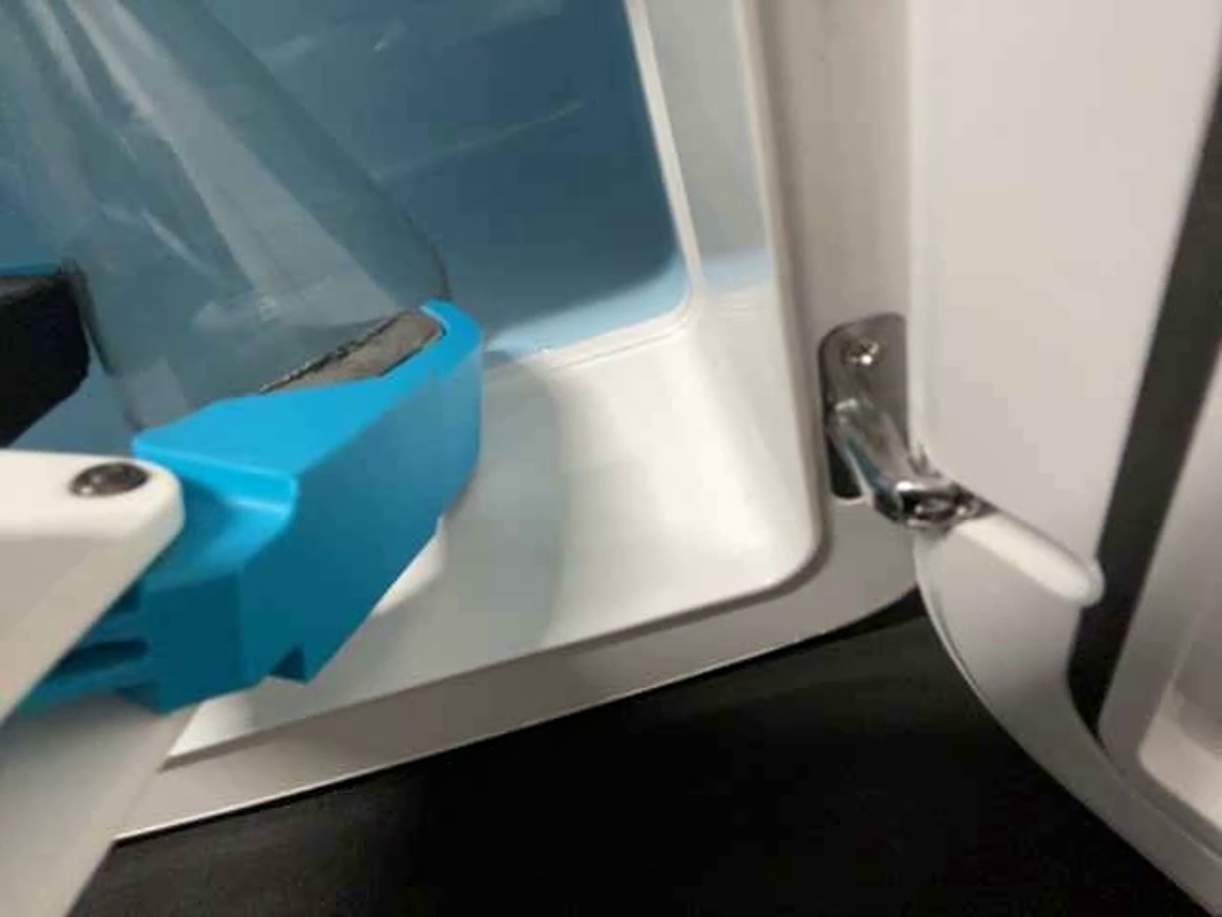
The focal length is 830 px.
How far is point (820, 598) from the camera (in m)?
0.151
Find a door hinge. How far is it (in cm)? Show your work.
Position in the image: (863, 354)
Endpoints: (842, 324), (934, 531)
Size in pixels = √((934 − 842)² + (531 − 324)²) = 227 px
Real size ≈ 3.0 cm
Distance = focal length × real size ÷ size in pixels = 830 × 3.0 ÷ 227 = 11.0 cm
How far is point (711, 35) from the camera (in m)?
0.102
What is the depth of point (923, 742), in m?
0.146
